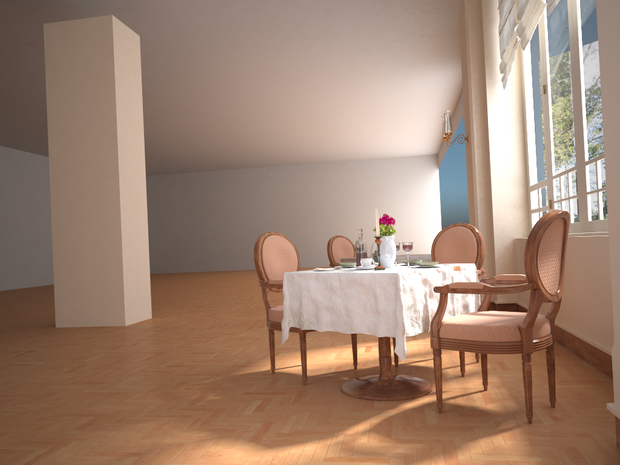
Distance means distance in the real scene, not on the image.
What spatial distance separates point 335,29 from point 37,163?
12.1 metres

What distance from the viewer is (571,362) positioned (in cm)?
343

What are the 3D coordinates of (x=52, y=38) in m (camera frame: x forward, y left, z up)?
(6.37, 3.06, 2.38)

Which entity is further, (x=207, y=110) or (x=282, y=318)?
(x=207, y=110)

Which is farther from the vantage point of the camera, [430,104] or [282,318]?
[430,104]

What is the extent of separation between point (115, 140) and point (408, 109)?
8372 mm

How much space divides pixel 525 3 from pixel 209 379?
12.4 feet

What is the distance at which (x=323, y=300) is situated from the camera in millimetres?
2817

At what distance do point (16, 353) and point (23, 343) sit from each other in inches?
22.4

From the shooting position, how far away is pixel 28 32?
24.7 feet

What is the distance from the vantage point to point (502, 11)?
5333mm

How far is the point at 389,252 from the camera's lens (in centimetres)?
294

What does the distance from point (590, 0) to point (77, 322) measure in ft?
19.4

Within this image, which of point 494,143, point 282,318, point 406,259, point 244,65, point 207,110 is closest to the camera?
point 282,318

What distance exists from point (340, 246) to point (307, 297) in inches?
132

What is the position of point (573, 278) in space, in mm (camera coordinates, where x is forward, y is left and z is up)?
(3614, -1775, -268)

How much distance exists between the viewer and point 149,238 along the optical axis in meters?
21.8

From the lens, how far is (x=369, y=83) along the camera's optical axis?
10717mm

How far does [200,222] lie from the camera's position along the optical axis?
21472 millimetres

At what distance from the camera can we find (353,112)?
13.0m

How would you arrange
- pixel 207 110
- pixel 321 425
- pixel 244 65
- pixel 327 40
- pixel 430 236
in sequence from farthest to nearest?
pixel 430 236 → pixel 207 110 → pixel 244 65 → pixel 327 40 → pixel 321 425

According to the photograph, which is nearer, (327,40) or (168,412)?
(168,412)

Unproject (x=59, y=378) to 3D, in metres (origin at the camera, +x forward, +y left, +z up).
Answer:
(3.67, 1.72, -0.95)
